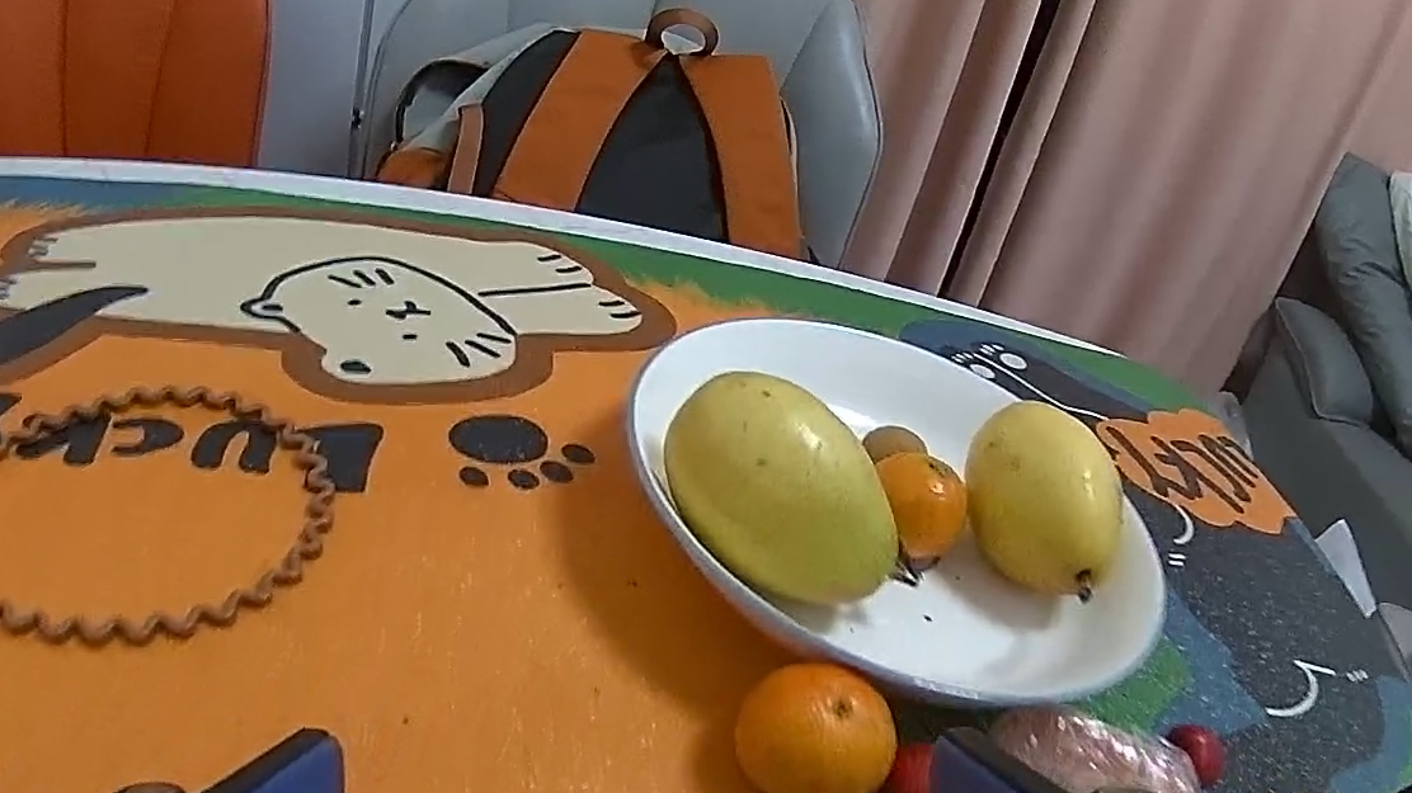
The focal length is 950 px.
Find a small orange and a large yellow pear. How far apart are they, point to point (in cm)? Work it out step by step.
Small orange: pixel (815, 736), depth ≈ 23.4 cm
Large yellow pear: pixel (766, 473), depth ≈ 27.0 cm
Offset across the image ≈ 6.9 cm
Depth offset = 27.0 - 23.4 = 3.6 cm
Distance = √(offset across the image² + depth offset²) = √(6.9² + 3.6²) = 7.8 cm
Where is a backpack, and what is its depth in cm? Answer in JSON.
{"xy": [611, 123], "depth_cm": 74.2}
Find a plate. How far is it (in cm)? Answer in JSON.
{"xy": [964, 633], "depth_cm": 31.6}
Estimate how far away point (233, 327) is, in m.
0.37
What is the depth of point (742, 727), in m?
0.24
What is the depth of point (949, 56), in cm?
142.6
